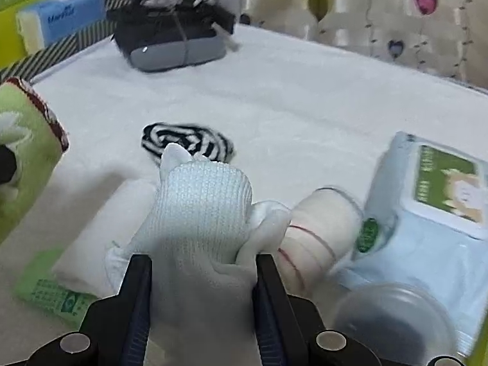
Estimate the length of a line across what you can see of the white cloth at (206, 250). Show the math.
Real span ≈ 6.3 cm
Edges: (157, 343), (246, 176)
Apparent span = √((246 − 157)² + (343 − 176)²) = 189 px
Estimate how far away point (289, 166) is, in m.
0.340
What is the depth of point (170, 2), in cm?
50.4
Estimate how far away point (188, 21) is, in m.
0.491
